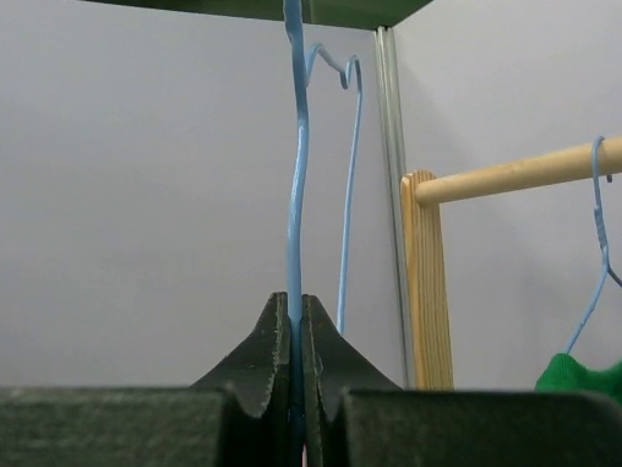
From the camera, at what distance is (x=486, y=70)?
0.790 m

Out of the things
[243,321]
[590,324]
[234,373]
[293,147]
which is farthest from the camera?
[293,147]

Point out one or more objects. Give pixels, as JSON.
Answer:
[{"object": "wire", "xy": [299, 169]}]

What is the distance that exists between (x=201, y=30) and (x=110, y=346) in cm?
54.2

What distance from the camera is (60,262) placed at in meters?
0.696

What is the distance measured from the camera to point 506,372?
2.608 ft

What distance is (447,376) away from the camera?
57.3 centimetres

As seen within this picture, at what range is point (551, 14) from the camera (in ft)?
2.253

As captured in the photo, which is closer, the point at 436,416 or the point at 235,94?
the point at 436,416

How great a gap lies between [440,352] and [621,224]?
0.294 metres

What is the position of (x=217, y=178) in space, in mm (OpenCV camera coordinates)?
(-160, -93, 815)

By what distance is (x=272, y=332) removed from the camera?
0.359 feet

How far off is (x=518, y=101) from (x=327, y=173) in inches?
13.73

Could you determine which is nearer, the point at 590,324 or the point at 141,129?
the point at 590,324

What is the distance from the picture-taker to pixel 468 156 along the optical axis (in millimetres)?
840

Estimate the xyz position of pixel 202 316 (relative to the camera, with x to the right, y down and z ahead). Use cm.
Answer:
(-18.0, 13.8, 79.0)

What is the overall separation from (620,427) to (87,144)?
79.4 cm

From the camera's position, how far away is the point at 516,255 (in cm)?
76.1
